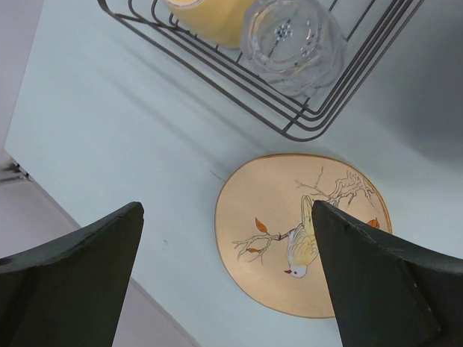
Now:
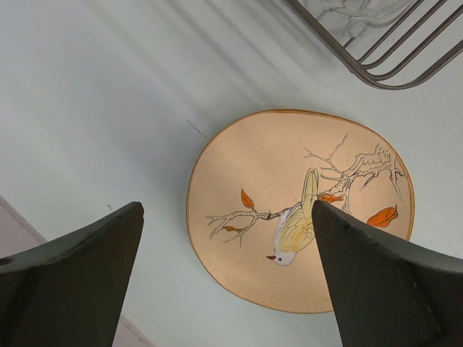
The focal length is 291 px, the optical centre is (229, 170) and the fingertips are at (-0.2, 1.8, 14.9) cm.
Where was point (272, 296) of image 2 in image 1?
[292, 304]
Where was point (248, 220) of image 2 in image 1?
[265, 242]
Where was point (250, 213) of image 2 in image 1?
[265, 236]
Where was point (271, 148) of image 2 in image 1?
[270, 183]
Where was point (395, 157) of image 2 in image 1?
[363, 179]
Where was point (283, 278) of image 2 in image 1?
[299, 289]
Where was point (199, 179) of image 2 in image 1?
[221, 213]
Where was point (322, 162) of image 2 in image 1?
[311, 189]
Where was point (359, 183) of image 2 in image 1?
[344, 203]
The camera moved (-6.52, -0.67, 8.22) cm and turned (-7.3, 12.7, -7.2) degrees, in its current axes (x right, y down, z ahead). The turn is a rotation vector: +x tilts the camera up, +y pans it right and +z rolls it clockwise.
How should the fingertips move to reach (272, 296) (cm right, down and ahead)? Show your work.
Same point in image 1: (292, 304)
Lens distortion: small
Corrected for the turn = (292, 304) rotated by (7.3, -12.7, 7.2) degrees = (211, 262)
Shift in x = 211 - 272 = -61 px
Pixels from centre = 211 - 229 = -18 px
Depth = (focal length * move right - pixels from centre * move ahead) / shift = (291 * (-6.52) - (-18) * 8.22) / (-61) = (-1897.32 - (-147.96)) / (-61) = -1749.36 / (-61) = 28.7 cm
Right of the camera ≈ 4.3 cm
Down from the camera ≈ 12.7 cm
From the fingertips = (right, down, depth) - fingertips = (4.3, 12.7, 28.7) - (-0.2, 1.8, 14.9) = (4.5, 10.9, 13.8) cm
Is that point where the fingertips would close? no
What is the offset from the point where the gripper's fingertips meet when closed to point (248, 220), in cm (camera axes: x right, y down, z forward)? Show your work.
Same point in image 1: (265, 242)
Lens distortion: small
Corrected for the turn = (265, 242) rotated by (7.3, -12.7, 7.2) degrees = (193, 203)
Shift in x = 193 - 248 = -55 px
Pixels from centre = 193 - 229 = -36 px
Depth = (focal length * move right - pixels from centre * move ahead) / shift = (291 * (-6.52) - (-36) * 8.22) / (-55) = (-1897.32 - (-295.92)) / (-55) = -1601.4 / (-55) = 29.1 cm
Right of the camera = (x - centre x) * depth / focal length = (248 - 229) * 29.1 / 291 = 1.9 cm
Down from the camera = (y - centre y) * depth / focal length = (220 - 170) * 29.1 / 291 = 5.0 cm
From the fingertips = (right, down, depth) - fingertips = (1.9, 5.0, 29.1) - (-0.2, 1.8, 14.9) = (2.1, 3.2, 14.2) cm
Is that point where the fingertips would close? no
